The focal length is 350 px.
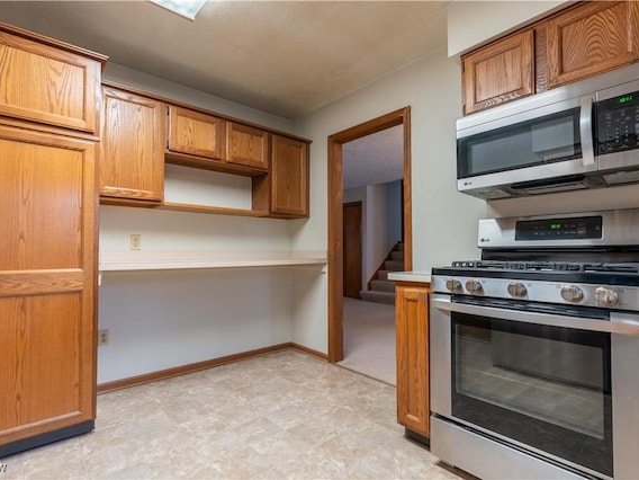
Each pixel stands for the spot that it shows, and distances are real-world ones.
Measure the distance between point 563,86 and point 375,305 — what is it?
537 centimetres

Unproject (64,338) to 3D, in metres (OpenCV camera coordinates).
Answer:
(-1.35, 0.52, 1.77)

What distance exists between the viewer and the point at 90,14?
76.4 inches

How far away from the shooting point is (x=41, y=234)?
171 cm

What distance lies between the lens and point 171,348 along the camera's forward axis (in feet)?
9.11

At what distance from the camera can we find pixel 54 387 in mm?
1731

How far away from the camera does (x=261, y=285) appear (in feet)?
11.1

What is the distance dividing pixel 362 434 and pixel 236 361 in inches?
62.3

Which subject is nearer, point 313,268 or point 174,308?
point 174,308

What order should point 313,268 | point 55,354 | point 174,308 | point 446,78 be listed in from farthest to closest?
point 313,268 → point 174,308 → point 446,78 → point 55,354

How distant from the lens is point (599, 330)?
1.24 meters

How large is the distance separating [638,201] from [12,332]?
2966mm

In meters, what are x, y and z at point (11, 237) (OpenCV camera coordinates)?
(-1.52, -0.01, 1.64)

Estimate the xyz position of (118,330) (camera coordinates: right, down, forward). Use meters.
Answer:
(-1.50, 0.68, 2.51)

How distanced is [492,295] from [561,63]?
3.57ft

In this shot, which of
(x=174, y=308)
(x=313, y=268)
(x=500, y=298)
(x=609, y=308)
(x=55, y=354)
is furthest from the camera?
(x=313, y=268)

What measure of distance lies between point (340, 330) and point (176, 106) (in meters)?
2.33

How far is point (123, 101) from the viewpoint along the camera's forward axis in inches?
90.0

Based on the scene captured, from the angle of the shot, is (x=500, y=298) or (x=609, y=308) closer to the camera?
(x=609, y=308)

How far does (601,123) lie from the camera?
1.43 meters

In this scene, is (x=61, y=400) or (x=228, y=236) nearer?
(x=61, y=400)

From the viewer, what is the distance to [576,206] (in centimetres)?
174

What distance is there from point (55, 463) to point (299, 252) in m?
2.41
